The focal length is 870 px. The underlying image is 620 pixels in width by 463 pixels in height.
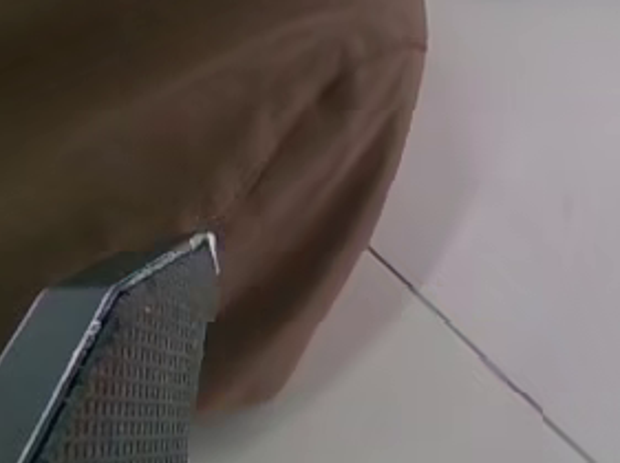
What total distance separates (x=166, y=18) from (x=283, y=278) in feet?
0.240

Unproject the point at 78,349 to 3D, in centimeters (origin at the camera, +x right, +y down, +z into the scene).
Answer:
(-1.8, 0.9, 7.0)

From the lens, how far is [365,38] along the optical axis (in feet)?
0.784

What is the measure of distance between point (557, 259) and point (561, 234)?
1.1cm

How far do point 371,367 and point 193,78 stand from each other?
0.108m

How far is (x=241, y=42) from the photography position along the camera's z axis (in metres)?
0.215

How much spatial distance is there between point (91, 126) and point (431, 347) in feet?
0.434

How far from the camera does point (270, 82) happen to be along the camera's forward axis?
216 millimetres

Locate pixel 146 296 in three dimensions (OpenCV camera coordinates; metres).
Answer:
(-0.015, 0.006, 0.081)

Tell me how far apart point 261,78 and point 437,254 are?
0.359ft

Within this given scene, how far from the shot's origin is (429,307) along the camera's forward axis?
0.936 ft

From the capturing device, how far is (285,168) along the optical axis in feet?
0.730

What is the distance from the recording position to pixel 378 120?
0.249 meters

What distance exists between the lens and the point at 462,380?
0.900ft

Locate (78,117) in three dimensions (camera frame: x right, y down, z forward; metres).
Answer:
(-0.051, -0.026, 0.199)

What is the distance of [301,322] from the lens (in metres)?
0.245

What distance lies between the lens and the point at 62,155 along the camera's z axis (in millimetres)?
195

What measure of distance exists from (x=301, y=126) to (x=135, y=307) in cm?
15.0
